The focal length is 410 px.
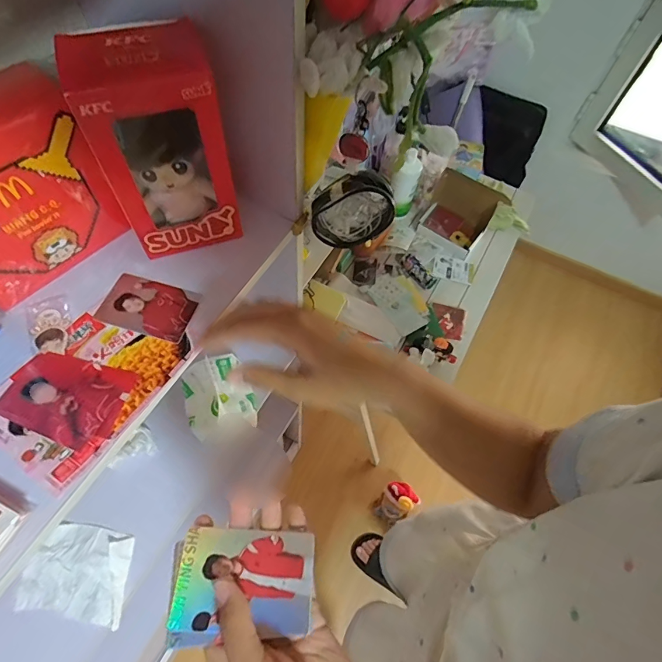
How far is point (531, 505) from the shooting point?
0.408m

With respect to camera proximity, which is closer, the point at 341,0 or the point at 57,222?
the point at 341,0

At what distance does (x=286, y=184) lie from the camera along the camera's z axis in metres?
0.438

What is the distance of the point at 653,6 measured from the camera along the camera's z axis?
1.008m

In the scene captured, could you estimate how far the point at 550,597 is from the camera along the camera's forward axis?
27.3 cm

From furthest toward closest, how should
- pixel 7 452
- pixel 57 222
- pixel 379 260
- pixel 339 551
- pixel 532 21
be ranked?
1. pixel 339 551
2. pixel 379 260
3. pixel 57 222
4. pixel 7 452
5. pixel 532 21

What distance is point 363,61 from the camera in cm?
33.5

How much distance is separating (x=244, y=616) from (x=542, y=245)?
181.5 centimetres

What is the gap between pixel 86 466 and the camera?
1.091 ft

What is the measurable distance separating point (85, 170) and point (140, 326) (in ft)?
0.486

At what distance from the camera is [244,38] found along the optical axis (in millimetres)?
338

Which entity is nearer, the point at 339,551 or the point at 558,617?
the point at 558,617

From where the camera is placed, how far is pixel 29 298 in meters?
0.396

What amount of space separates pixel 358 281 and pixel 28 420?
71.0cm

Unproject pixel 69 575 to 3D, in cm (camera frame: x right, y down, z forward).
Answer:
(-35.9, 33.6, 56.0)

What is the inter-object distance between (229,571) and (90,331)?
0.843ft

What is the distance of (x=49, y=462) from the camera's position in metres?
0.332

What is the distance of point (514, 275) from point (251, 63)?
1.708 meters

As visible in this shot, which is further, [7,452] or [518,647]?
[7,452]

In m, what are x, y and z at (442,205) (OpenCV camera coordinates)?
(0.281, -0.315, 1.025)

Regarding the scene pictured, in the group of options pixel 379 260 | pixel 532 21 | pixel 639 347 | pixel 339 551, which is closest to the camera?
pixel 532 21

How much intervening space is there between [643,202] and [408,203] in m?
0.886

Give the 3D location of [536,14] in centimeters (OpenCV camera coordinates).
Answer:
(14.7, -22.6, 29.1)
